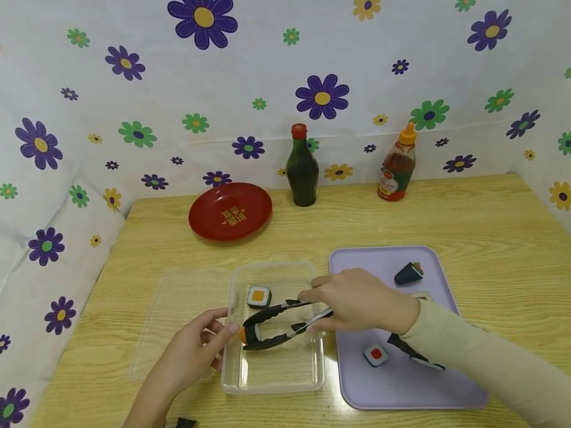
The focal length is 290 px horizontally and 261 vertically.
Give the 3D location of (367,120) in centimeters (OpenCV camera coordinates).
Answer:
(16.2, -20.5, 57.0)

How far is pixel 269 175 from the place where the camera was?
73.1 centimetres

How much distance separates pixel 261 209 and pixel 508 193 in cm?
58.1

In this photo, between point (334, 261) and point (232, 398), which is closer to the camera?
point (232, 398)

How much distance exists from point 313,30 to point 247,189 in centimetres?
39.7

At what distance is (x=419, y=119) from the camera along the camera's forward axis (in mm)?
563

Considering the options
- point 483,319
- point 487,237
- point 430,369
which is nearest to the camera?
point 430,369

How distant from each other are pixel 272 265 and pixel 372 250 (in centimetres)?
21.3

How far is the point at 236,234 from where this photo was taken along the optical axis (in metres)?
0.69

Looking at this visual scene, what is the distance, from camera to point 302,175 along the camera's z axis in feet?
2.08

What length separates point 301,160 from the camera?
61.4 cm

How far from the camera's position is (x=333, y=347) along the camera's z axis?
489 millimetres

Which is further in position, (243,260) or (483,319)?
(243,260)

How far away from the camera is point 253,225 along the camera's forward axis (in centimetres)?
69.1

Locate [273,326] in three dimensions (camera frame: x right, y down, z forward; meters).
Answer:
(-0.022, 0.226, 0.530)

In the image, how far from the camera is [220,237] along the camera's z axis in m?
0.69

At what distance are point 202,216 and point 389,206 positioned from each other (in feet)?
1.48

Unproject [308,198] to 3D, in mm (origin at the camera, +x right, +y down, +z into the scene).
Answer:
(55, -40, 697)

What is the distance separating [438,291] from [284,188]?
434 millimetres

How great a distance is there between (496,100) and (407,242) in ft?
1.12

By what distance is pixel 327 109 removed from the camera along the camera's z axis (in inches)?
22.08

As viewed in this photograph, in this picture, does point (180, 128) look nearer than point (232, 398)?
No

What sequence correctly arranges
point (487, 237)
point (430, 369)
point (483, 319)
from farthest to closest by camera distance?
point (487, 237)
point (483, 319)
point (430, 369)
